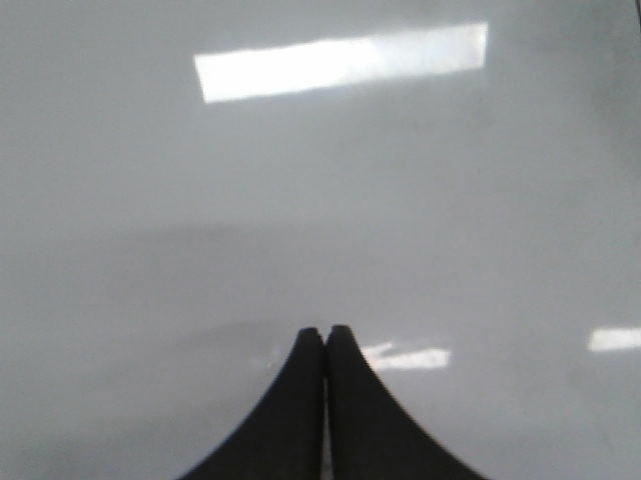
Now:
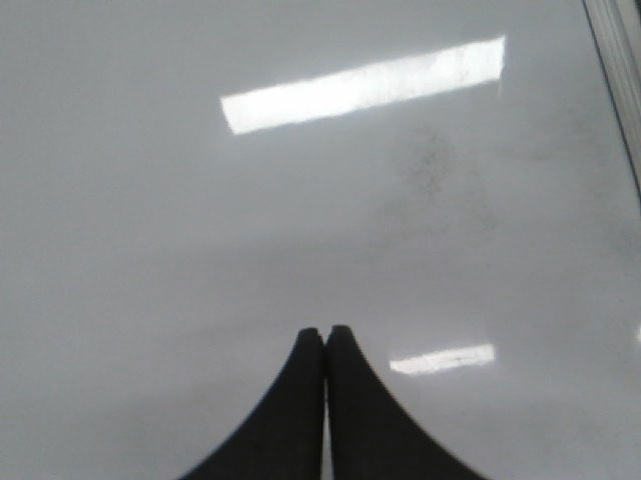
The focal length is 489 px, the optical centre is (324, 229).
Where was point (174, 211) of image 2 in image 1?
[108, 76]
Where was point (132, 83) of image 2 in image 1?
out of view
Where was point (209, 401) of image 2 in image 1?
[132, 304]
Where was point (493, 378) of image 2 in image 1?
[470, 300]
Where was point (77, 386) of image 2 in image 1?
out of view
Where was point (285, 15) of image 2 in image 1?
out of view
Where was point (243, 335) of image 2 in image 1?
[181, 230]
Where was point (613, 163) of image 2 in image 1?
[628, 71]
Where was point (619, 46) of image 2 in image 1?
out of view
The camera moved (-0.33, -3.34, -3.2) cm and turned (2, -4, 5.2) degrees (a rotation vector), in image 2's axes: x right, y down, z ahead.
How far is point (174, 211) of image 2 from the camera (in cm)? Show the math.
Same point in image 1: (108, 76)
Lens distortion: small
Corrected for the turn = (108, 76) rotated by (-2, 4, -5.2) degrees = (138, 116)
Parallax in y = 116 − 211 = -95 px
Pixels from centre = 116 − 229 = -113 px
Depth = (focal length × move down − pixels from centre × move ahead) ÷ parallax = (489 × (-3.34) − (-113) × (-3.2)) ÷ (-95) = (-1633.26 − 361.6) ÷ (-95) = -1994.86 ÷ (-95) = 21.0 cm
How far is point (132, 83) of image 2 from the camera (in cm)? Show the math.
Same point in image 1: out of view, so can't triangulate
Depth ≈ 22.5 cm
